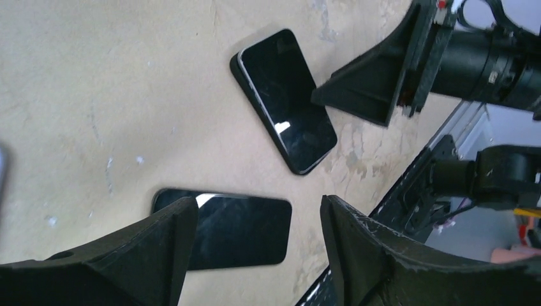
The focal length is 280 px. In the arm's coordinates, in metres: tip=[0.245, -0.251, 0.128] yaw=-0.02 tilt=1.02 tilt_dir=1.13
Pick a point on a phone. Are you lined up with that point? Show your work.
Phone: pixel (269, 67)
Spot straight below the gripper: (191, 189)
Error right in the image ≈ 0.072 m
Error up in the image ≈ 0.123 m
Image right, in the arm's axes = (cos(yaw), sin(yaw)) = (cos(-0.02), sin(-0.02)) = (1.000, -0.020)
Image up, in the arm's axes = (-sin(yaw), cos(yaw)) = (0.020, 1.000)
Move = error right * image right + error up * image up = 0.072 * (1.000, -0.020) + 0.123 * (0.020, 1.000) = (0.074, 0.122) m
Target = tip + move = (0.245, -0.251) + (0.074, 0.122) = (0.319, -0.129) m
Distance to move = sqrt(0.074^2 + 0.122^2) = 0.143 m
Lined up (within 0.02 m)? 0.143 >= 0.02, so no
